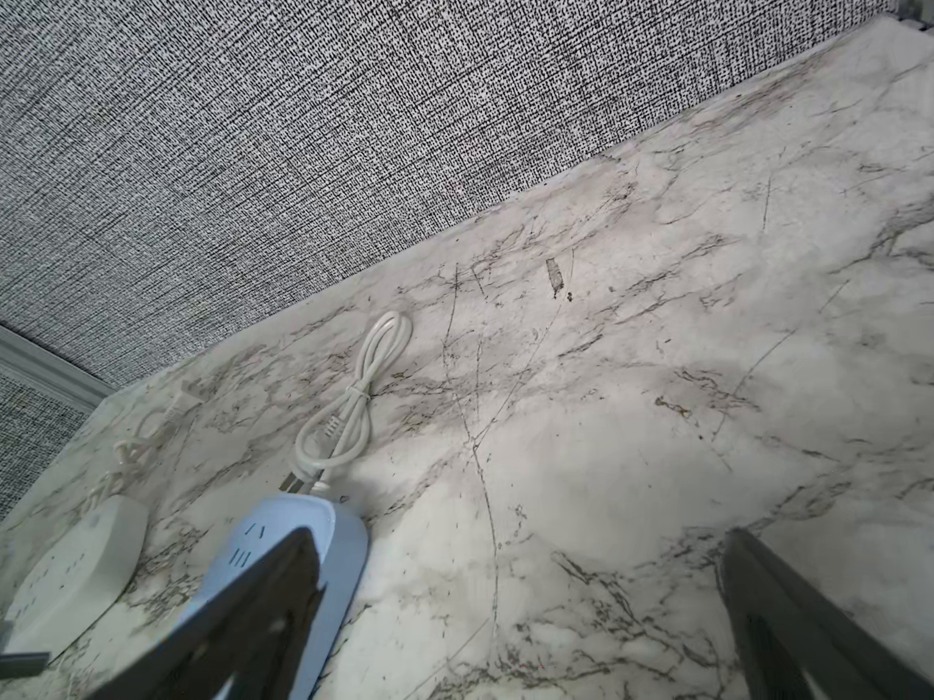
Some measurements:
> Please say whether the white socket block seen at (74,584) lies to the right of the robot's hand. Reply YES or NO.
NO.
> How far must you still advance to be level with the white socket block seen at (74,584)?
130 millimetres.
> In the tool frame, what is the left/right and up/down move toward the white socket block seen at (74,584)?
330 millimetres left, 215 millimetres down.
